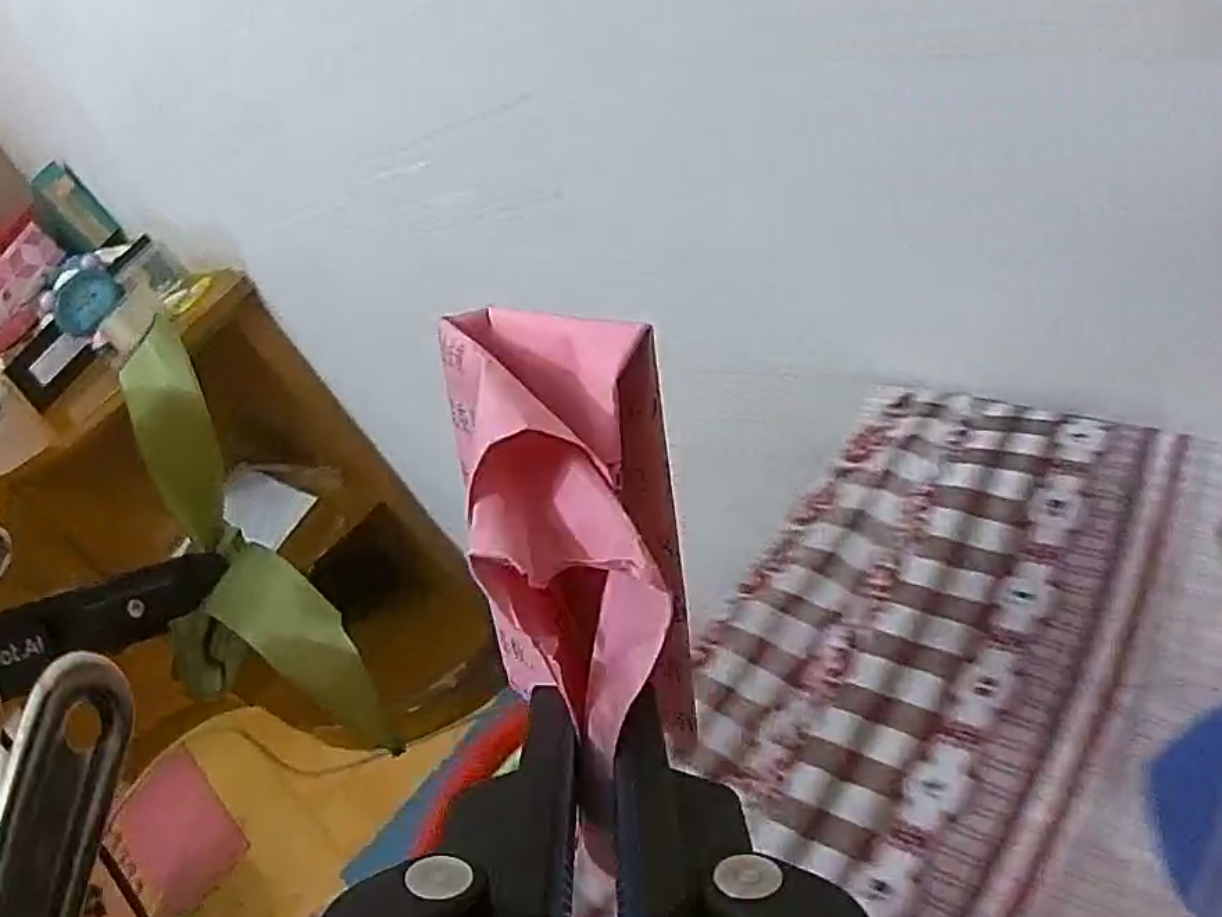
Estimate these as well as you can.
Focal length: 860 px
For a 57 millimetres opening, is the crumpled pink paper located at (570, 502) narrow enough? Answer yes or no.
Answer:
yes
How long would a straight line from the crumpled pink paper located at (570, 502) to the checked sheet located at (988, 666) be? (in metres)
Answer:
The 3D distance between the crumpled pink paper located at (570, 502) and the checked sheet located at (988, 666) comes to 0.216 metres.
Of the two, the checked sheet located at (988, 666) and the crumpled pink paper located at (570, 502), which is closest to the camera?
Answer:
From the camera's viewpoint, the closer of the checked sheet located at (988, 666) and the crumpled pink paper located at (570, 502) is the crumpled pink paper.
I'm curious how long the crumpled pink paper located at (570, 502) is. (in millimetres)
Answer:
The overall length of the crumpled pink paper located at (570, 502) works out to 59 millimetres.
